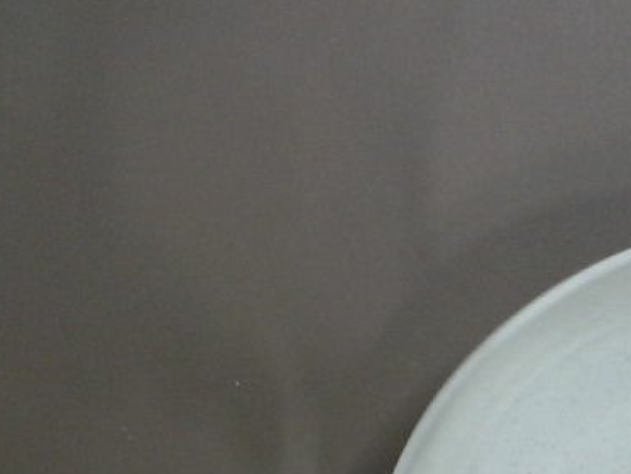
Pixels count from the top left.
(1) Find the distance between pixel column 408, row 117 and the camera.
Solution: 221mm
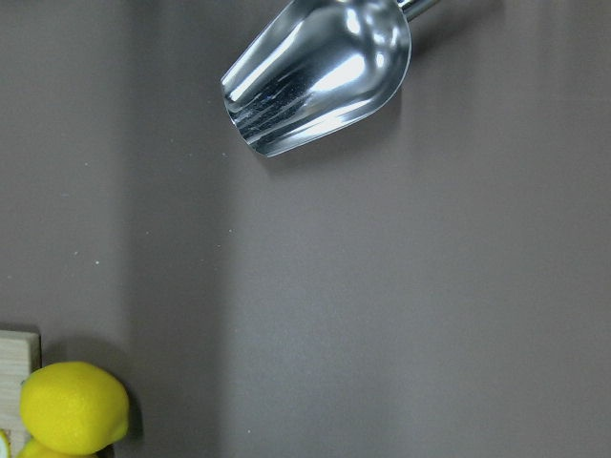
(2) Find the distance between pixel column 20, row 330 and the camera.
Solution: 389mm
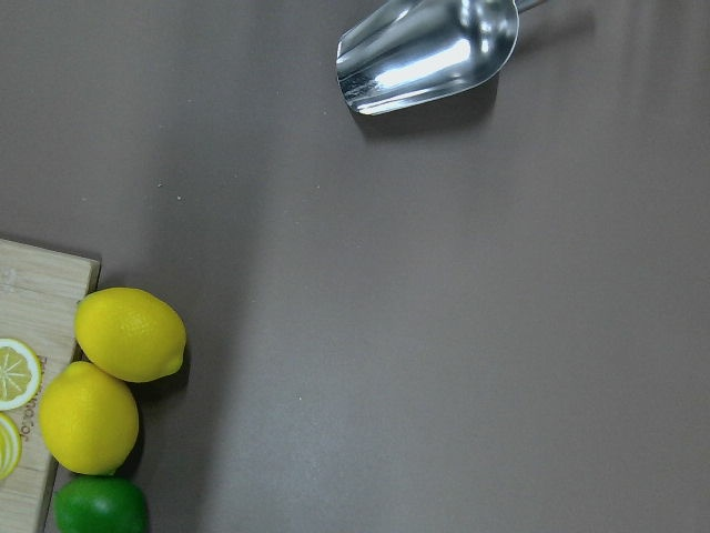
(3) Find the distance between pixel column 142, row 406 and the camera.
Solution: 435mm
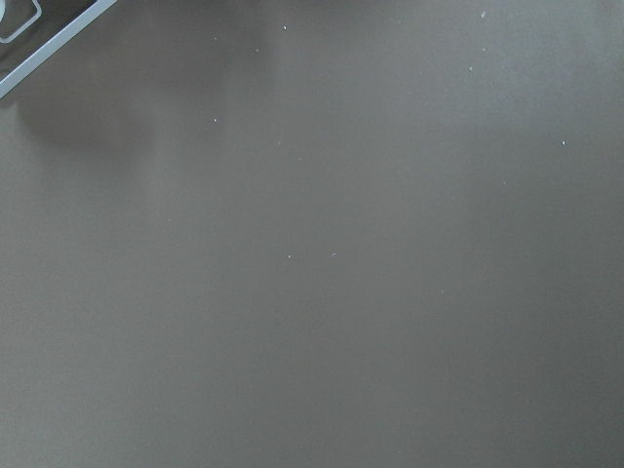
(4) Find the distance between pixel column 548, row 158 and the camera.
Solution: 433mm
